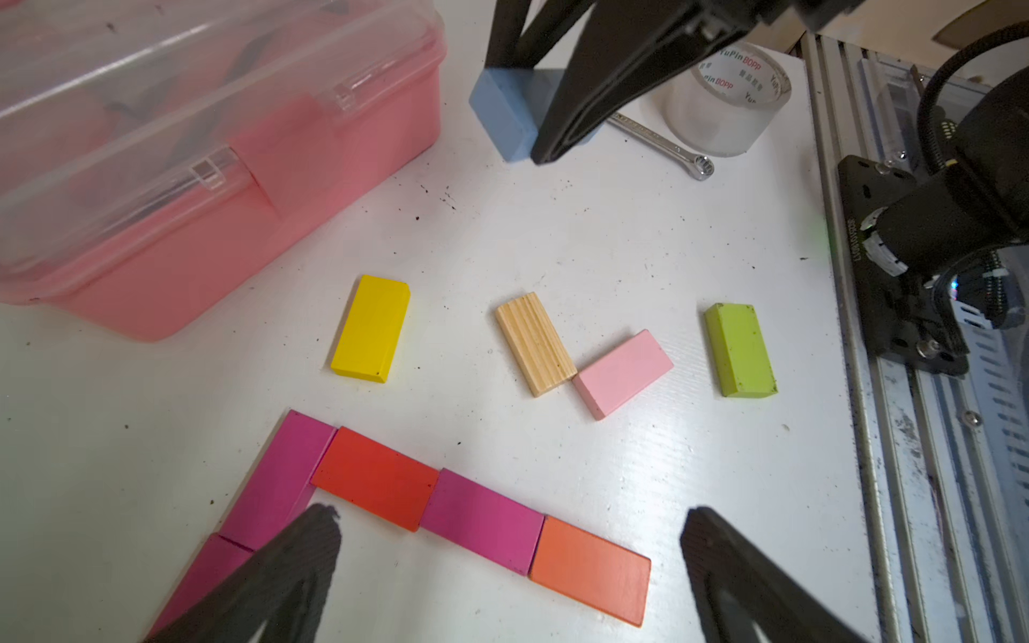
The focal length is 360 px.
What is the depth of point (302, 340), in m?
0.225
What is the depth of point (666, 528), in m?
0.207
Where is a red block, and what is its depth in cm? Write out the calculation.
Position in the image: (376, 479)
Edges: (324, 455), (427, 502)
Apparent span = sqrt((427 - 324)**2 + (502 - 455)**2) = 113 px
True span ~ 5.9 cm
Distance = focal length * true span / apparent span = 360 * 5.9 / 113 = 18.8 cm
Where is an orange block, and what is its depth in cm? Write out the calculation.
Position in the image: (590, 567)
Edges: (537, 547), (647, 594)
Apparent span = sqrt((647 - 537)**2 + (594 - 547)**2) = 120 px
True span ~ 6.0 cm
Distance = focal length * true span / apparent span = 360 * 6.0 / 120 = 18.0 cm
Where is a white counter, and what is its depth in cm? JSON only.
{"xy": [584, 233], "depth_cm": 28.0}
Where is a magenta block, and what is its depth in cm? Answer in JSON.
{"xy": [481, 520], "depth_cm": 18.6}
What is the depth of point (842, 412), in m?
0.248
